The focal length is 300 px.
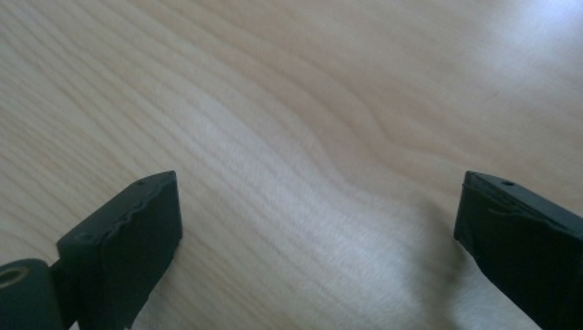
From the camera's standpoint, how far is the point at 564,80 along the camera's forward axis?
0.13m

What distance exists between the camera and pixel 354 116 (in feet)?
0.40

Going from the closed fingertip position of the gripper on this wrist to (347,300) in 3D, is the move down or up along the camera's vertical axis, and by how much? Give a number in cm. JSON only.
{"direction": "down", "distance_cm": 3.5}

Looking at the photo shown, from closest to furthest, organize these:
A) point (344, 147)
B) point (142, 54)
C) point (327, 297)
point (327, 297) < point (344, 147) < point (142, 54)

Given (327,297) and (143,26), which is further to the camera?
(143,26)

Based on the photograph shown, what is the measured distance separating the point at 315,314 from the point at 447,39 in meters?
0.14

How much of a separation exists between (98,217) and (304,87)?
92 millimetres

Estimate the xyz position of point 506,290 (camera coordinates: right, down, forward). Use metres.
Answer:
(0.051, 0.030, 0.070)

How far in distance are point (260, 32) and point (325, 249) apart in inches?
4.12

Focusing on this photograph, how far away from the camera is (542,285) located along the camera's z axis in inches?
2.43

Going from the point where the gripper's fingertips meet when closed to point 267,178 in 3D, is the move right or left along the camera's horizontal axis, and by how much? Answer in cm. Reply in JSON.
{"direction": "left", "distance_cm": 1.7}

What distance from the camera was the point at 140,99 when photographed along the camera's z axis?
124 millimetres

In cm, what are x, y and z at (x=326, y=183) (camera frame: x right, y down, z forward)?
(1.3, 0.7, 10.8)

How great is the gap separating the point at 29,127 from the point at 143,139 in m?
0.05

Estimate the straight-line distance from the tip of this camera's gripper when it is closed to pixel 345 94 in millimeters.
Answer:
42

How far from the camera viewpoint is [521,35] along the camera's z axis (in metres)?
0.14

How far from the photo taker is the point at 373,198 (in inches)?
4.17

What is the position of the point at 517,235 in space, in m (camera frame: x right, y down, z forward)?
(0.051, 0.016, 0.066)

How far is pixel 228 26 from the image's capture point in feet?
0.47

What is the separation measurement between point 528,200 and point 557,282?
0.02m

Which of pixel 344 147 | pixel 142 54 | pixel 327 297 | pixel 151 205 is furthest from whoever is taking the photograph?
pixel 142 54

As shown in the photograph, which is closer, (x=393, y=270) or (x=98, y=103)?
(x=393, y=270)

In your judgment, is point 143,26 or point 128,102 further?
point 143,26

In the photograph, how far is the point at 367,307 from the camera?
0.09m

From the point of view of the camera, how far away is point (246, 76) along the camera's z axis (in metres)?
0.13

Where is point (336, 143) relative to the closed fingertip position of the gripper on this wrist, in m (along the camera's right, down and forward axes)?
(0.009, -0.015, 0.003)

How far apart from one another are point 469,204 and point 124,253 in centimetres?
8.5
